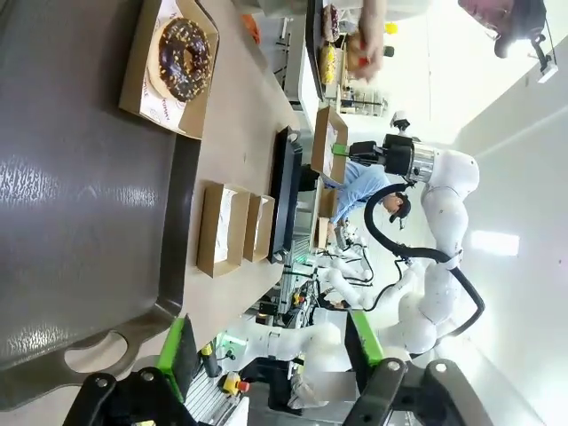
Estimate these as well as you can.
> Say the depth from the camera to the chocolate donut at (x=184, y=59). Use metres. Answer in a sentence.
From the lens, the chocolate donut at (x=184, y=59) is about 0.298 metres away.
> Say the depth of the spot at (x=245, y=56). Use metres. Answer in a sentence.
From the lens, the spot at (x=245, y=56) is about 0.586 metres away.
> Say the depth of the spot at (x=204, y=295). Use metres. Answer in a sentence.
From the lens, the spot at (x=204, y=295) is about 0.538 metres away.
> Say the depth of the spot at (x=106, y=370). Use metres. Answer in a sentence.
From the lens, the spot at (x=106, y=370) is about 0.250 metres away.
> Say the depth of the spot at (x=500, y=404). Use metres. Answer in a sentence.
From the lens, the spot at (x=500, y=404) is about 1.896 metres away.
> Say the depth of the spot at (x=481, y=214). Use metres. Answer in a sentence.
From the lens, the spot at (x=481, y=214) is about 3.117 metres away.
